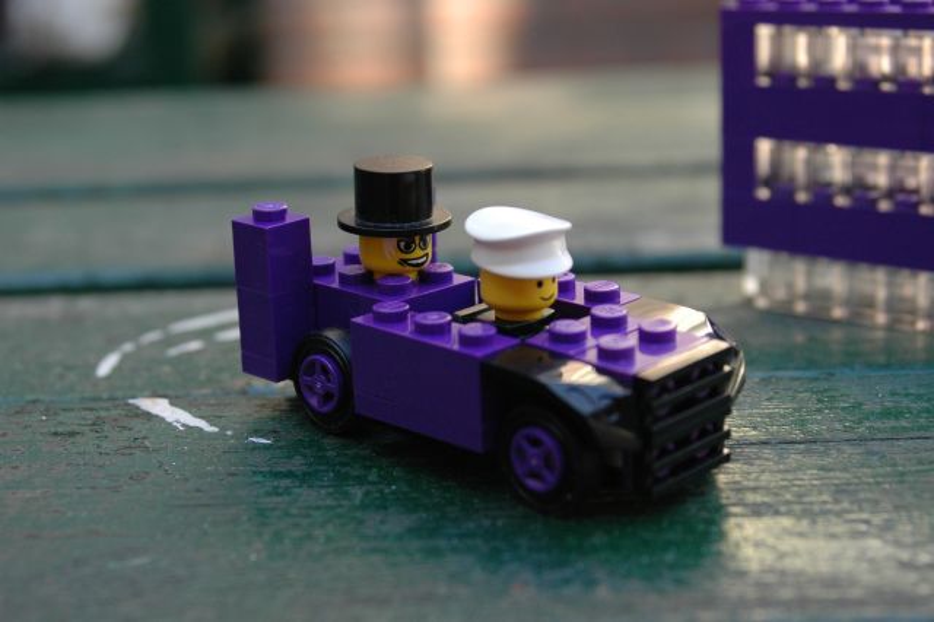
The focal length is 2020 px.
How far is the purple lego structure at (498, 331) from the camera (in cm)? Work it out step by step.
Edge pixels: (231, 241), (727, 425)
True span ≈ 7.1 cm
Apparent span = √((727 − 231)² + (425 − 241)²) = 529 px
Distance = focal length × true span / apparent span = 2020 × 7.1 / 529 = 27.1 cm
